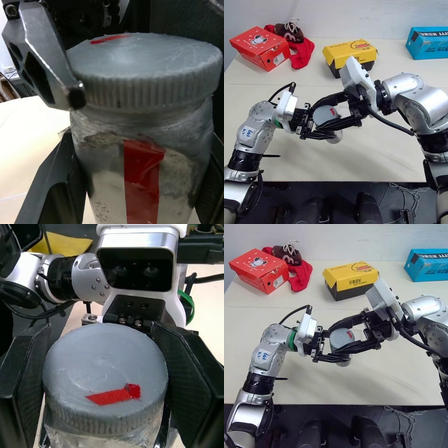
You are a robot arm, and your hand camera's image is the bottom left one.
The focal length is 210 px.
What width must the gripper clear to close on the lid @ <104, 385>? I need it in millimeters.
44
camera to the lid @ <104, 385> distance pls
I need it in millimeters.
71
